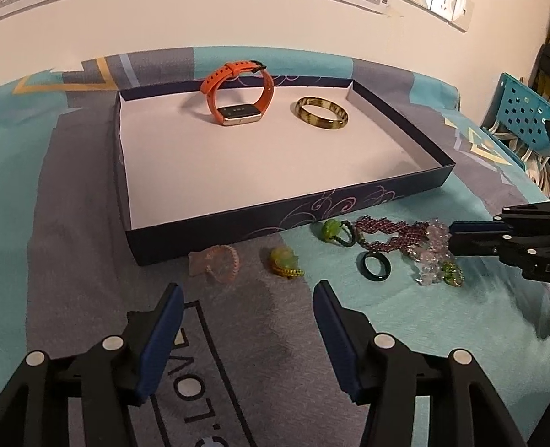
What's the range from the camera to the yellow-green pendant near x=284, y=264?
1. 15.7 centimetres
2. 76.0 centimetres
3. 34.6 centimetres
1

What's the range from the camera to the orange watch near x=238, y=97?
1. 8.3 centimetres
2. 15.4 centimetres
3. 52.7 centimetres
4. 28.5 centimetres
4

What's the range from the camera to the dark blue box near x=268, y=221?
1. 26.8 centimetres
2. 10.4 centimetres
3. 16.7 centimetres
3

